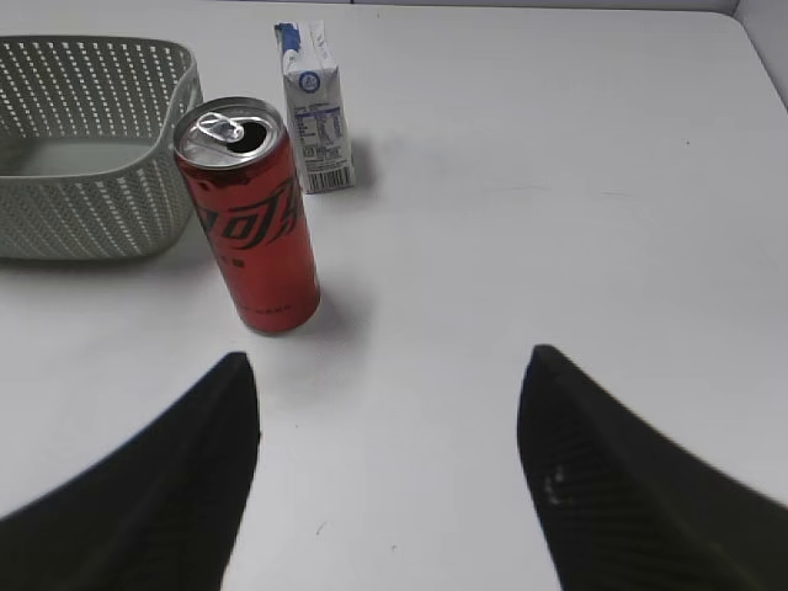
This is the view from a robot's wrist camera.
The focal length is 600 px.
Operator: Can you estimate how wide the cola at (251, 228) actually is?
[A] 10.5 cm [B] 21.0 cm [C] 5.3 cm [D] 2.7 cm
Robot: [C] 5.3 cm
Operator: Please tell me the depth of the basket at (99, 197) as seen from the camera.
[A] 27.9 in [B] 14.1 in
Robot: [B] 14.1 in
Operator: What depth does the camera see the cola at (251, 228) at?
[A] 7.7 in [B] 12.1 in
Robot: [B] 12.1 in
